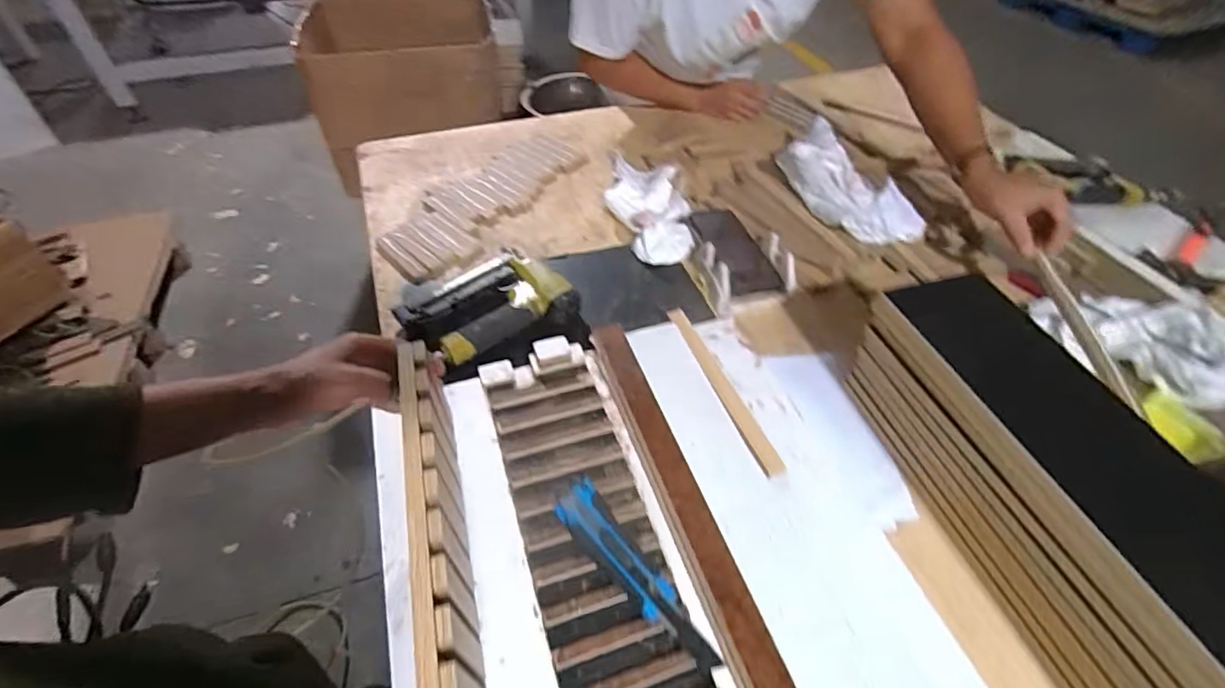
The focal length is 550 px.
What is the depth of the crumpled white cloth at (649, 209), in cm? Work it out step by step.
Endpoints: (619, 153), (658, 266)
True span ≈ 18.1 cm
Apparent span = √((658 − 619)² + (266 − 153)²) = 120 px
Depth = focal length × true span ÷ apparent span = 550 × 18.1 ÷ 120 = 83.0 cm
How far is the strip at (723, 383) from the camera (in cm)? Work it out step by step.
Endpoints: (673, 309), (778, 475)
True span ≈ 21.8 cm
Apparent span = √((778 − 673)² + (475 − 309)²) = 196 px
Depth = focal length × true span ÷ apparent span = 550 × 21.8 ÷ 196 = 61.2 cm
